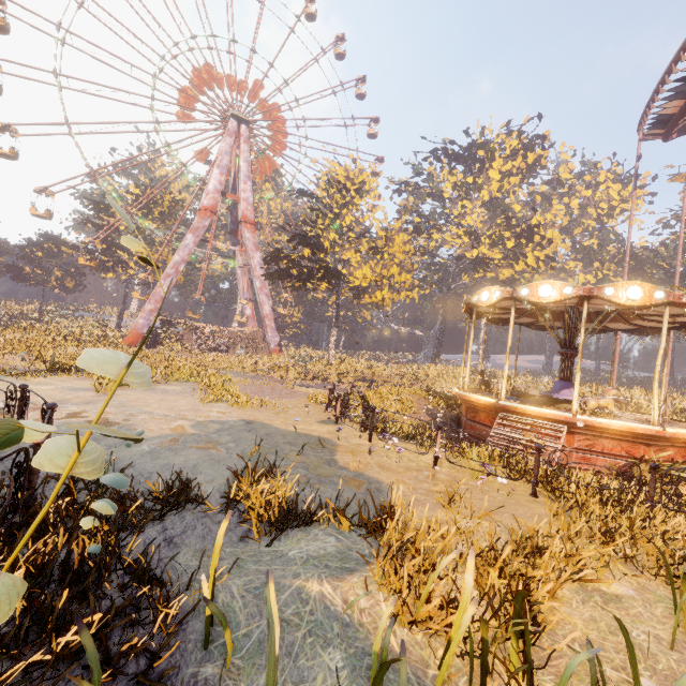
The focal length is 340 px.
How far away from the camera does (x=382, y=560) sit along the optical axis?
406cm

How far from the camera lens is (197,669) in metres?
2.79

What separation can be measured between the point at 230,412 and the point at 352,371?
22.0 meters

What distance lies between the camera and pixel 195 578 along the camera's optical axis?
3.53m

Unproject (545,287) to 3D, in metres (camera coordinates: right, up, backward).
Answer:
(5.94, 1.62, -10.09)

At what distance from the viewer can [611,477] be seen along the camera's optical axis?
9422 millimetres

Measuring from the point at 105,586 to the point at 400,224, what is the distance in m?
30.3

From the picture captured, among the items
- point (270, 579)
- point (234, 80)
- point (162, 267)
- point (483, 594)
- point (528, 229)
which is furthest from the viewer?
point (162, 267)

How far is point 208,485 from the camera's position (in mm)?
5523

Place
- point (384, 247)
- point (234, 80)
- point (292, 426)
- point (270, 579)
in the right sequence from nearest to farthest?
point (270, 579), point (292, 426), point (384, 247), point (234, 80)

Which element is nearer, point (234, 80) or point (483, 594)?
point (483, 594)

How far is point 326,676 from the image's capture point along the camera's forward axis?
109 inches

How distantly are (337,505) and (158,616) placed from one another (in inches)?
113

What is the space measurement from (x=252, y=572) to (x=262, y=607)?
0.45 meters

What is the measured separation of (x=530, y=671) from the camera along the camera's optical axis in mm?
2775

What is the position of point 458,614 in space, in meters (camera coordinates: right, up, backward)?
(0.94, -2.22, -2.80)

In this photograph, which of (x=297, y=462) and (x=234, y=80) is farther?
(x=234, y=80)

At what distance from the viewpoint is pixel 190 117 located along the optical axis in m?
39.1

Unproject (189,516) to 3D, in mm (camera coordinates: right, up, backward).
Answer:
(-2030, -2285, -4527)

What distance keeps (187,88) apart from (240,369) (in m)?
33.7

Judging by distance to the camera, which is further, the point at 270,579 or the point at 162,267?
the point at 162,267

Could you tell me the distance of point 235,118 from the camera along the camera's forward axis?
3862cm

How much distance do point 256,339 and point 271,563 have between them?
38.6m
